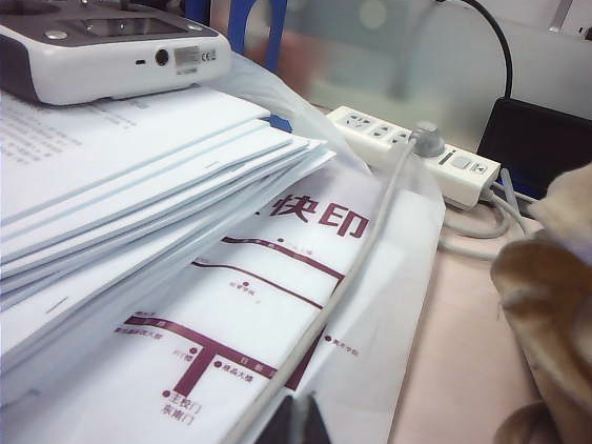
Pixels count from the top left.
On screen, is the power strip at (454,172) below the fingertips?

no

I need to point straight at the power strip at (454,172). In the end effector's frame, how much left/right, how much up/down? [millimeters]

113 right and 113 down

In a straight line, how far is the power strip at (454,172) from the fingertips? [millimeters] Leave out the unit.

401

